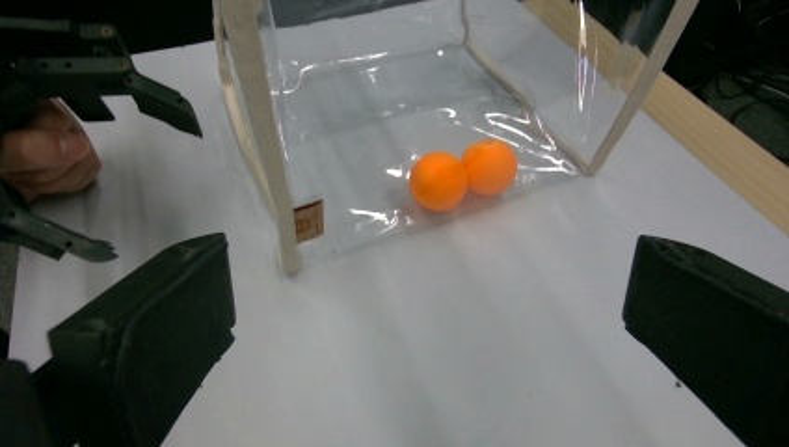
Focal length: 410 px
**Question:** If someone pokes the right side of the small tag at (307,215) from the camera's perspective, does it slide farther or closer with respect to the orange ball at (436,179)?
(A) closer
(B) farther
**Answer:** B

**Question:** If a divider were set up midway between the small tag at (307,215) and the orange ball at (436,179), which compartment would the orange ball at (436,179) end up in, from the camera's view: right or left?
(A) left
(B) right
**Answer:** B

